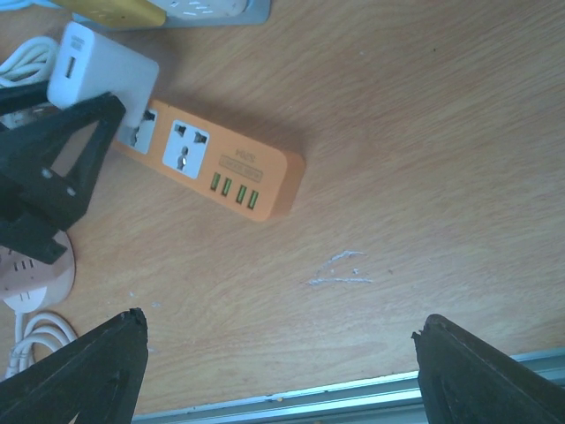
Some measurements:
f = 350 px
Q1. To point directly at the white adapter at (94, 65), which way does the arm need to shift in the wrist camera view, upward or downward?
A1. up

Q2. How far ahead, along the approach direction, is the white adapter at (94, 65) from the gripper fingers?
A2. approximately 5.7 inches

Q3. How far do I shift left or right to line up with the white adapter at (94, 65)?
A3. 4.3 inches left

